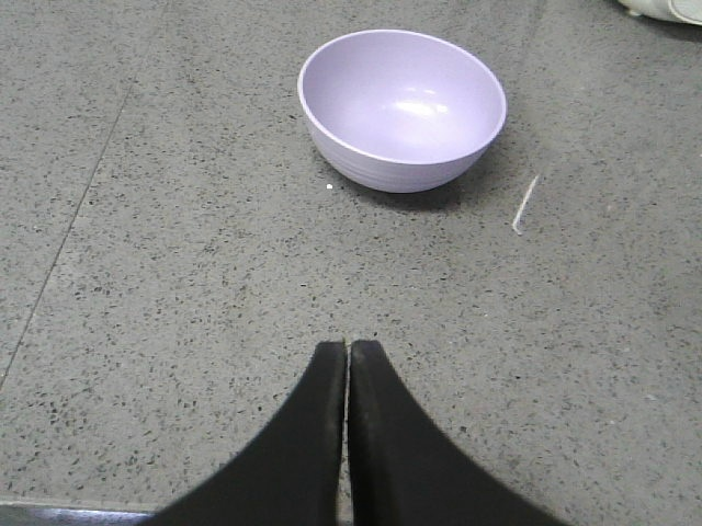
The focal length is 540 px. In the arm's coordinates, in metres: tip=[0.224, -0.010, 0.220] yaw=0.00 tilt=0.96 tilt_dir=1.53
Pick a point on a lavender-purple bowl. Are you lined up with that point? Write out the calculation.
Lavender-purple bowl: at (403, 107)
Spot straight below the gripper: (319, 502)
Error right in the image ~ 0.052 m
Error up in the image ~ 0.269 m
Image right, in the arm's axes = (cos(yaw), sin(yaw)) = (cos(0.00), sin(0.00)) = (1.000, 0.000)
Image up, in the arm's axes = (-sin(yaw), cos(yaw)) = (0.000, 1.000)
Move = error right * image right + error up * image up = 0.052 * (1.000, 0.000) + 0.269 * (0.000, 1.000) = (0.052, 0.269) m
Goal = tip + move = (0.224, -0.010) + (0.052, 0.269) = (0.276, 0.259) m
Distance to move = sqrt(0.052**2 + 0.269**2) = 0.274 m
Lined up (within 0.02 m)? 0.274 >= 0.02, so no
